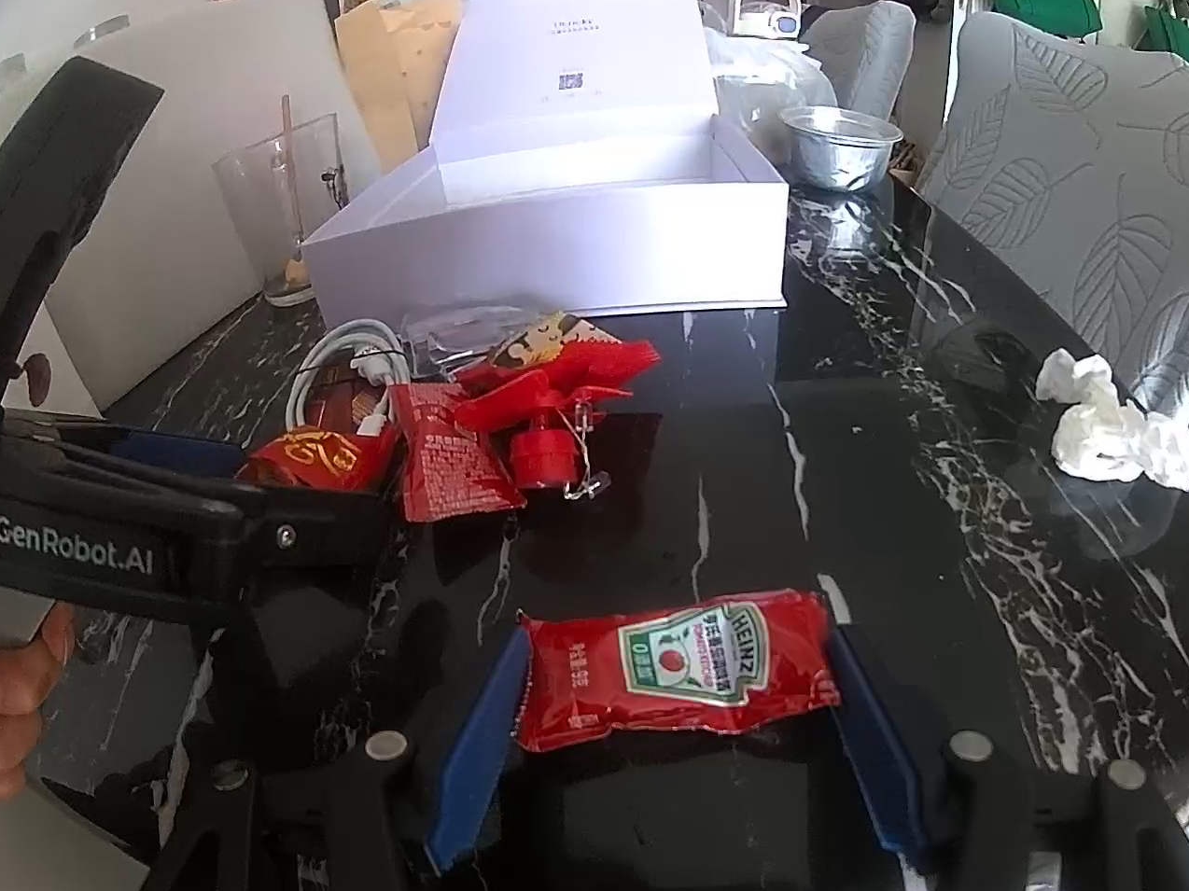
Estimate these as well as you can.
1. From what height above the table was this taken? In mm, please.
124
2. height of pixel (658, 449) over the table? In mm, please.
0
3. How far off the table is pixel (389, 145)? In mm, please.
58
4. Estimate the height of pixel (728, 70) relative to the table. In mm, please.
90
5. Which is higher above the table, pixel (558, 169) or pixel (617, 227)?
pixel (617, 227)
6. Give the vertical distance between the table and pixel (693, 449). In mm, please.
0
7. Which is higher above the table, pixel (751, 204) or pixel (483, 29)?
pixel (483, 29)
